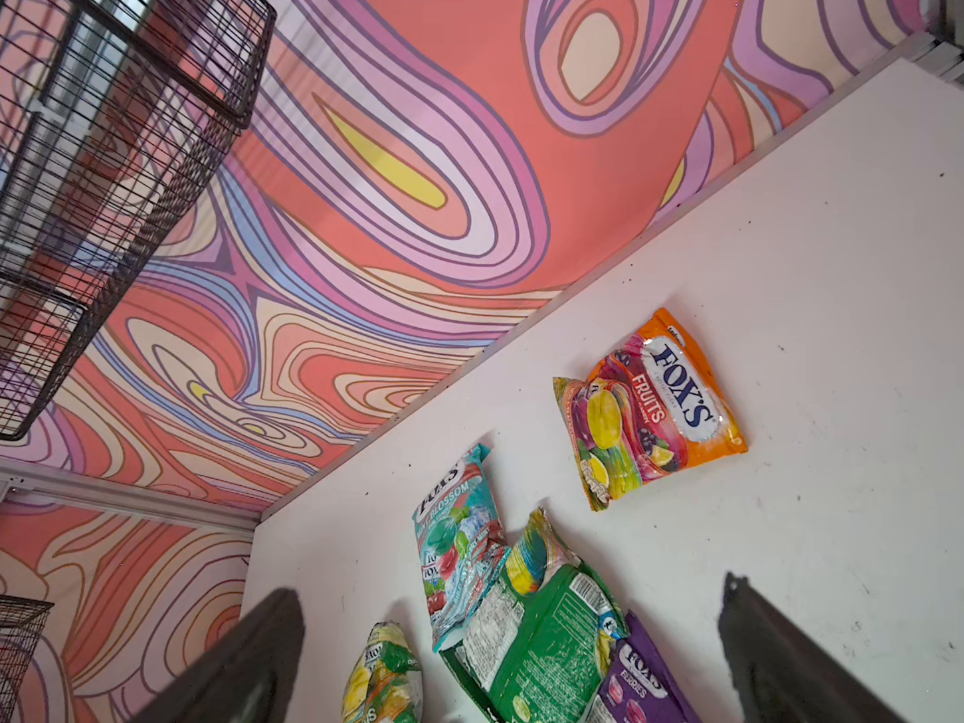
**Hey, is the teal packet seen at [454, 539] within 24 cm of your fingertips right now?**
No

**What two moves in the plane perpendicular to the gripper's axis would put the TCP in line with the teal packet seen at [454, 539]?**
4.8 cm to the left, then 27.9 cm down

